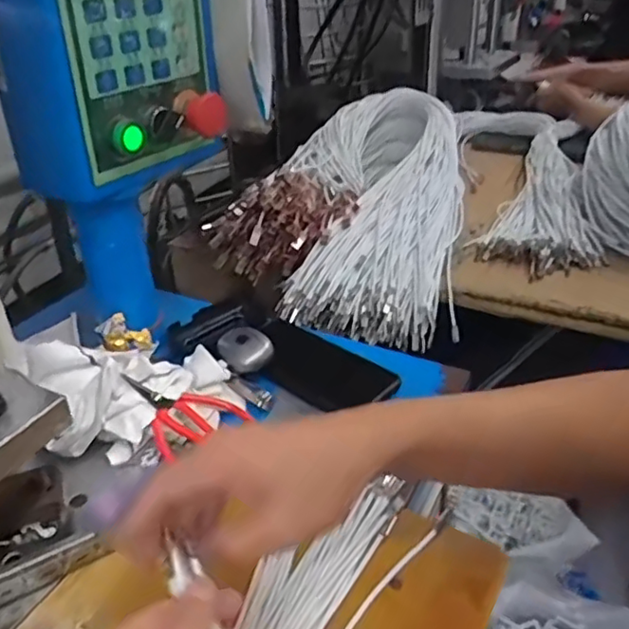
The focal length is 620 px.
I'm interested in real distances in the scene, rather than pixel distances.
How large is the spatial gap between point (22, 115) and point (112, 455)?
28.1 cm

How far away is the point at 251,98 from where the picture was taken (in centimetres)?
57.6

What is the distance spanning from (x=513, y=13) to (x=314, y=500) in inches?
69.10

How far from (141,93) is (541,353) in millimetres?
528

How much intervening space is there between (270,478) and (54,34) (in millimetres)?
341

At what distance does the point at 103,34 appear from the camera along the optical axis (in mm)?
461

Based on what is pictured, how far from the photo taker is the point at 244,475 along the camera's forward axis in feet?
1.099

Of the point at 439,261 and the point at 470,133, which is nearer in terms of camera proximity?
the point at 439,261

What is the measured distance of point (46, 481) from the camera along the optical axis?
0.455 meters

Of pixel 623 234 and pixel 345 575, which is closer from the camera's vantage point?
pixel 345 575

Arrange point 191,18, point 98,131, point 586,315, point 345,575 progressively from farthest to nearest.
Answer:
point 586,315
point 191,18
point 98,131
point 345,575

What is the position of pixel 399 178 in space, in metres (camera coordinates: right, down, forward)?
(0.119, -0.189, 0.858)

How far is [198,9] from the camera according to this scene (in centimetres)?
53.1

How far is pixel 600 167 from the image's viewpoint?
871 millimetres

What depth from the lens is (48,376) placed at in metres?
0.526

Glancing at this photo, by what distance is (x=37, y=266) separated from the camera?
1816 millimetres

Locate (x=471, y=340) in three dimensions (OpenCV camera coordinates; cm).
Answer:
(19.5, 3.2, 77.0)

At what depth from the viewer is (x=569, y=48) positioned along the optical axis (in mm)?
2096

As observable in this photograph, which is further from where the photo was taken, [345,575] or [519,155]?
[519,155]

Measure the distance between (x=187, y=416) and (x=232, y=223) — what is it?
1.362ft

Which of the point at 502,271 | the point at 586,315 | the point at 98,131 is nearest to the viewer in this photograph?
the point at 98,131

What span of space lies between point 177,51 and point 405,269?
39.4cm

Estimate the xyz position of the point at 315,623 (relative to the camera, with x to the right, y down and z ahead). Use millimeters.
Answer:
(1, 184, 375)
